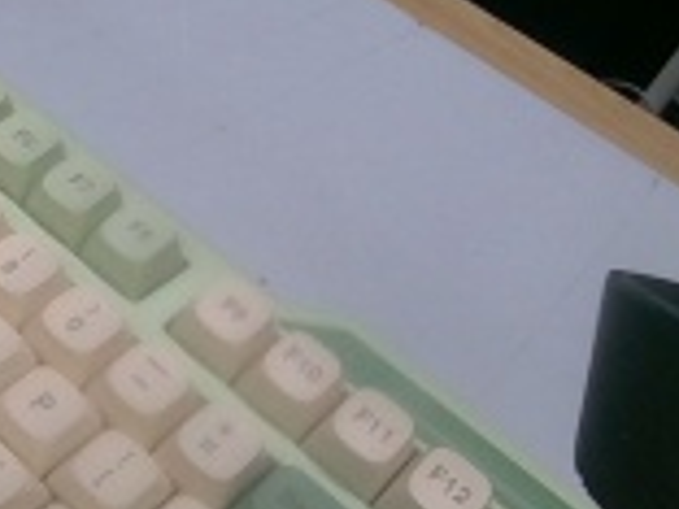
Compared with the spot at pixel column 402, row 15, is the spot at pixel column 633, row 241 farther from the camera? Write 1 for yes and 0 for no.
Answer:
0
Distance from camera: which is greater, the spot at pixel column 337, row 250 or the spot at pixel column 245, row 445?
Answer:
The spot at pixel column 337, row 250
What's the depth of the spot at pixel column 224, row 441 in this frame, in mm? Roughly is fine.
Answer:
~180 mm
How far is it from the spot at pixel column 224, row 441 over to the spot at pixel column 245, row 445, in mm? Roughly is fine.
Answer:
~4 mm
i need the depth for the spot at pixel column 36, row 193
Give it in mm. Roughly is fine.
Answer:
~210 mm
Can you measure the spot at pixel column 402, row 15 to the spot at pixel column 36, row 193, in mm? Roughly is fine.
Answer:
~263 mm
